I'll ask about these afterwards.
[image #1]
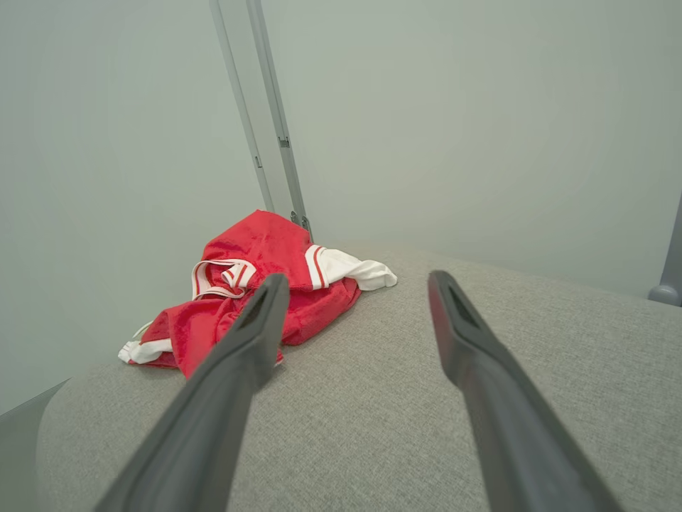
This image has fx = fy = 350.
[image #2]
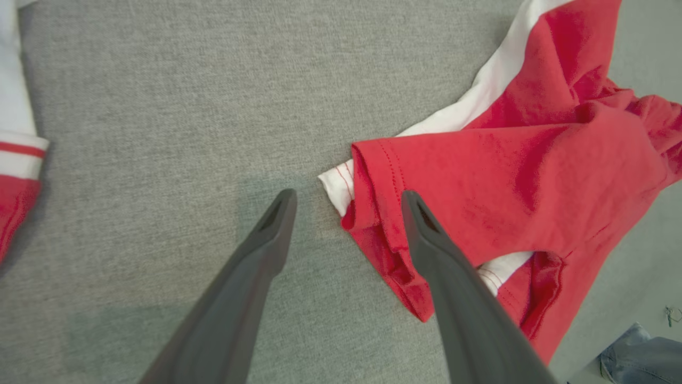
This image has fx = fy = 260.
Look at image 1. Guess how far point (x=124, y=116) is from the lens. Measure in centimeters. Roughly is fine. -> It's about 86cm away.
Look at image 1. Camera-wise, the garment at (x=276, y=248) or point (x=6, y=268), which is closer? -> It looks like the garment at (x=276, y=248) is nearer.
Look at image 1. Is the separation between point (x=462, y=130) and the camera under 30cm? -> No
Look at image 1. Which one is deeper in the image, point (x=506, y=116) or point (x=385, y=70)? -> It would be point (x=385, y=70).
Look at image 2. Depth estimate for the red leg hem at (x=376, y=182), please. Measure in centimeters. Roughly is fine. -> 13cm from the camera.
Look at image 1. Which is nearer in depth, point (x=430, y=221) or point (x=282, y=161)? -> Point (x=430, y=221) is nearer.
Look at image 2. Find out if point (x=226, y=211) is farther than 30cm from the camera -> No
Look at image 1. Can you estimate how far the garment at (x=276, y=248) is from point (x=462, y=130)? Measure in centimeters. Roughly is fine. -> I'd say 49cm.
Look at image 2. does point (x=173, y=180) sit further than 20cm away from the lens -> No
